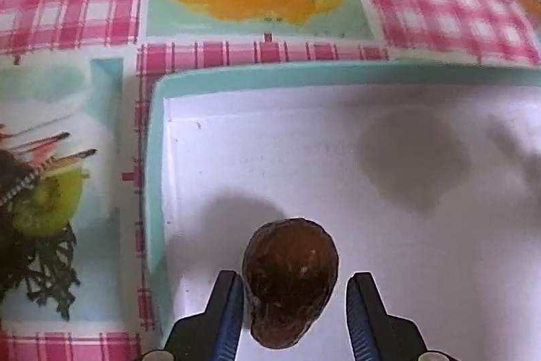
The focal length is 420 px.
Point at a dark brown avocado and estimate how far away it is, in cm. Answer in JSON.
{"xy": [291, 283], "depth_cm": 11.6}
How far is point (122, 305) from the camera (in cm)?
14.5
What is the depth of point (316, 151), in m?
0.178
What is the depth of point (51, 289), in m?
0.140
